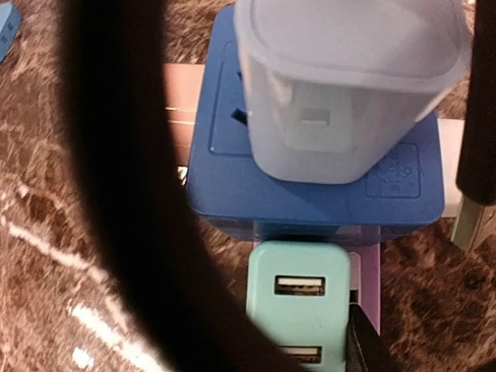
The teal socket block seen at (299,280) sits 16 mm from the gripper's fingertips.
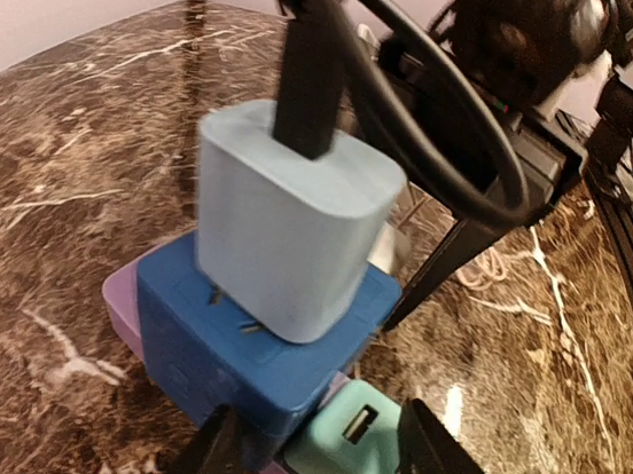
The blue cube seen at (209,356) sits 34 mm from the gripper's fingertips.
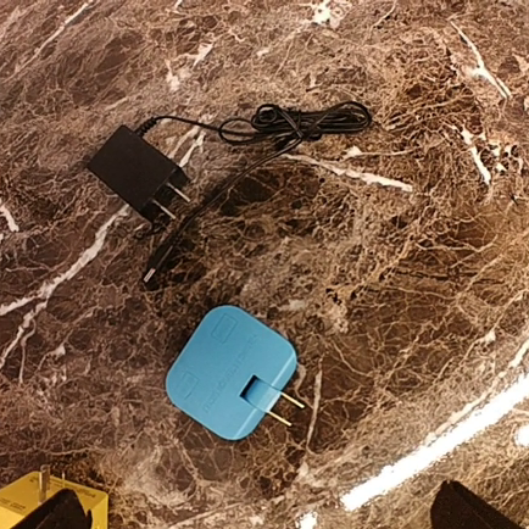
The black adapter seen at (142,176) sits 189 mm from the gripper's fingertips.
